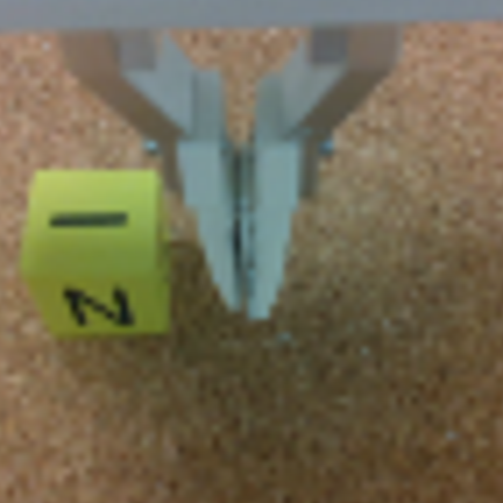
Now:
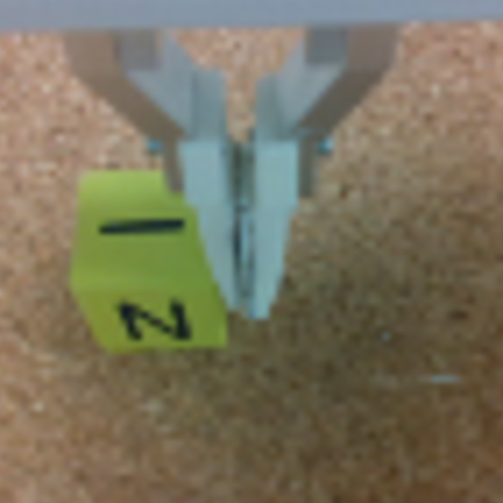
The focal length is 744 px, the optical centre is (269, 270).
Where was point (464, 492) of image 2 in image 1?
[297, 433]
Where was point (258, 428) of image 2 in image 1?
[118, 390]
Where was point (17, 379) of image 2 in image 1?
out of view
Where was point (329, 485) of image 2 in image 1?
[180, 435]
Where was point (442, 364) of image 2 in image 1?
[284, 327]
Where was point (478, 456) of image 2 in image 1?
[311, 403]
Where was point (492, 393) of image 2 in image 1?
[326, 349]
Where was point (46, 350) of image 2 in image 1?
out of view
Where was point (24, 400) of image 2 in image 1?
out of view
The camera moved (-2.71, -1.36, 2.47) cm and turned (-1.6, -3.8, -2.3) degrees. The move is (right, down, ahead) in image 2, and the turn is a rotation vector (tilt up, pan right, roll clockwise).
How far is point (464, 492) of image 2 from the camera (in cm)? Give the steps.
In image 1: (297, 433)
Lens distortion: small
Without the rotation = (297, 433) rotated by (1.6, 3.8, 2.3) degrees = (340, 414)
Disparity in x = 340 - 464 = -124 px
Pixels from centre = 340 - 269 = 71 px
Depth = (focal length × move right - pixels from centre × move ahead) / disparity = (744 × (-2.71) - 71 × 2.47) / (-124) = (-2016.24 - 175.37) / (-124) = -2191.61 / (-124) = 17.7 cm
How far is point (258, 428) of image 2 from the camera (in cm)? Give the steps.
In image 1: (118, 390)
Lens distortion: small
Without the rotation = (118, 390) rotated by (1.6, 3.8, 2.3) degrees = (165, 362)
Disparity in x = 165 - 258 = -93 px
Pixels from centre = 165 - 269 = -104 px
Depth = (focal length × move right - pixels from centre × move ahead) / disparity = (744 × (-2.71) - (-104) × 2.47) / (-93) = (-2016.24 - (-256.88)) / (-93) = -1759.36 / (-93) = 18.9 cm
